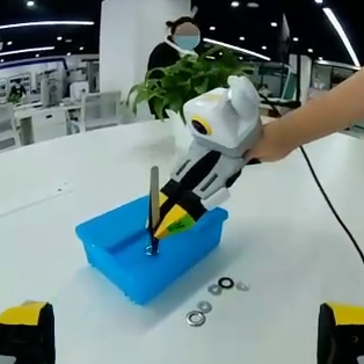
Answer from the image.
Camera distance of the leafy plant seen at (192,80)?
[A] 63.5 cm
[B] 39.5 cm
A
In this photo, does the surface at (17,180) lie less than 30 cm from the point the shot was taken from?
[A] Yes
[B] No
B
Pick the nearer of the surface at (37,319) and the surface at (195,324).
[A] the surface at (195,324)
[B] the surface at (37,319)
B
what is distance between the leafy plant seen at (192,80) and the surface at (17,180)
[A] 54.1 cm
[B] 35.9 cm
A
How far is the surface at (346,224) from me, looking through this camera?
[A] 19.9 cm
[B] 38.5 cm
B
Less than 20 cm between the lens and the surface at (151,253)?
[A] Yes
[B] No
B
